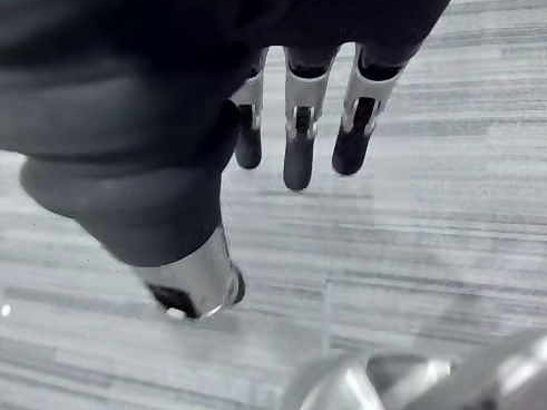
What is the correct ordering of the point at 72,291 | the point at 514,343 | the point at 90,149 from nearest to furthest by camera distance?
the point at 90,149 < the point at 514,343 < the point at 72,291

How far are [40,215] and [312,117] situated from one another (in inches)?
32.87

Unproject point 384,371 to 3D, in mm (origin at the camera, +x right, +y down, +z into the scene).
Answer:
(82, 123, 245)

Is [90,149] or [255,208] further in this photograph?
[255,208]

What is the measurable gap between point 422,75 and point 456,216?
301 millimetres

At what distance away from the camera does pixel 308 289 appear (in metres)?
0.571

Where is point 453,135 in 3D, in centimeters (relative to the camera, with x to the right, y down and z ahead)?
(32.6, -12.5, 62.6)

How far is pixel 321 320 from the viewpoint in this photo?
547 mm

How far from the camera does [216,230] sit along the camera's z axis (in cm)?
7.9

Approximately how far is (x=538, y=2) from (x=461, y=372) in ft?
2.689

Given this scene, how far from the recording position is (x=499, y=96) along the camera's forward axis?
638 mm

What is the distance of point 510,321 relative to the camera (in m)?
0.496

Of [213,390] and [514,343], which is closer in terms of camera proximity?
[514,343]

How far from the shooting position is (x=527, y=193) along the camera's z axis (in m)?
0.563

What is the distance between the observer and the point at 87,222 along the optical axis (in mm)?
63

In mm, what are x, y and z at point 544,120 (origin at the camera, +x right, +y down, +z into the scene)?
(469, -145, 604)

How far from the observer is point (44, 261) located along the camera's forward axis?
715 mm

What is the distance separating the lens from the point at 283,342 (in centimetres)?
54.5

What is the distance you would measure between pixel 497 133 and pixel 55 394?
938mm

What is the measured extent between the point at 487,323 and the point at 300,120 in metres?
0.505

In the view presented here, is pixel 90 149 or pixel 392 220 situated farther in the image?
pixel 392 220

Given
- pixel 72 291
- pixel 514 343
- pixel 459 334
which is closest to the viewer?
pixel 514 343

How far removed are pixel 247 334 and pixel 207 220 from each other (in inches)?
21.15
